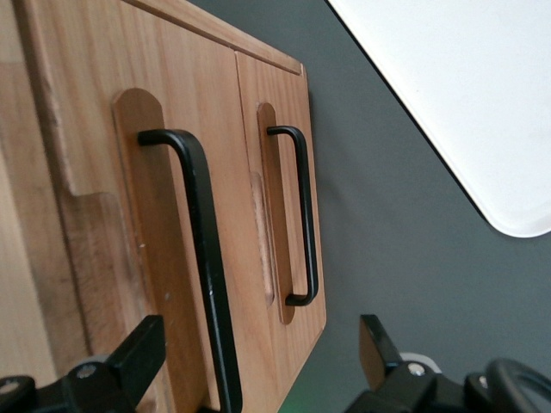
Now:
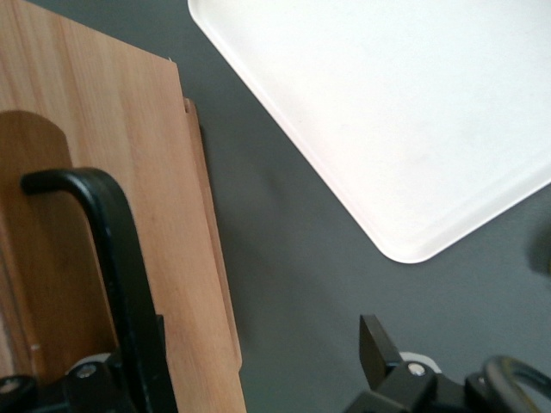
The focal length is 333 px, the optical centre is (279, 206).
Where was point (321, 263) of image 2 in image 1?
[422, 232]
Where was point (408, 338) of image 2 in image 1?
[506, 311]
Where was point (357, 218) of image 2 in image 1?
[468, 189]
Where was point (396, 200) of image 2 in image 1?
[513, 173]
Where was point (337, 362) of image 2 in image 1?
[426, 329]
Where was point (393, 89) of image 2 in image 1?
[528, 59]
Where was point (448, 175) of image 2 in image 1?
out of view
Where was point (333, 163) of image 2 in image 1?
[448, 133]
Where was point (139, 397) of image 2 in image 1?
on the gripper
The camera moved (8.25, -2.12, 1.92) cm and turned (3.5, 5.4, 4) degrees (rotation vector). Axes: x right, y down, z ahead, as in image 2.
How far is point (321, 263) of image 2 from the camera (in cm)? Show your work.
Same point in image 1: (422, 232)
Lens distortion: small
Corrected for the turn = (422, 232) rotated by (-3.5, -5.4, -4) degrees = (389, 243)
Disparity in x = 389 - 321 = 68 px
Pixels from centre = 389 - 279 = 110 px
Depth = (focal length * move right - pixels from centre * move ahead) / disparity = (333 * 8.25 - 110 * 1.92) / 68 = (2747.25 - 211.2) / 68 = 2536.05 / 68 = 37.3 cm
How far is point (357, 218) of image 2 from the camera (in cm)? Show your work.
Same point in image 1: (468, 189)
Lens distortion: small
Corrected for the turn = (468, 189) rotated by (-3.5, -5.4, -4) degrees = (427, 198)
Disparity in x = 427 - 357 = 70 px
Pixels from centre = 427 - 279 = 148 px
Depth = (focal length * move right - pixels from centre * move ahead) / disparity = (333 * 8.25 - 148 * 1.92) / 70 = (2747.25 - 284.16) / 70 = 2463.09 / 70 = 35.2 cm
